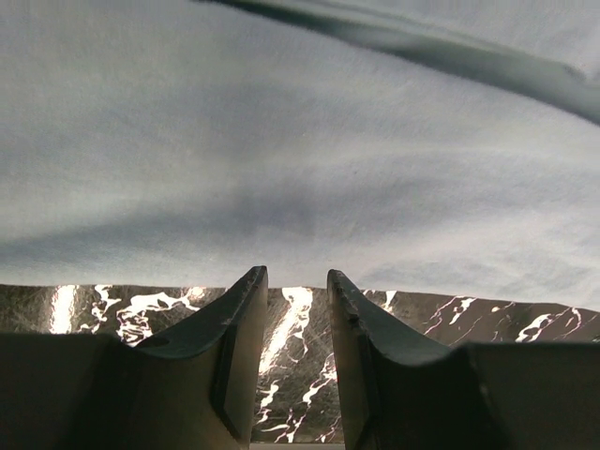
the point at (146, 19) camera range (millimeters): 113
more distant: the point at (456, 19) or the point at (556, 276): point at (556, 276)
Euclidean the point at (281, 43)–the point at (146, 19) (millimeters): 44
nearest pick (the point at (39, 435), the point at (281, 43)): point at (39, 435)
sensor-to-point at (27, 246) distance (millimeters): 160
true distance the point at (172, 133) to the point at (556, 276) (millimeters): 256
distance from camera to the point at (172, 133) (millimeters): 141
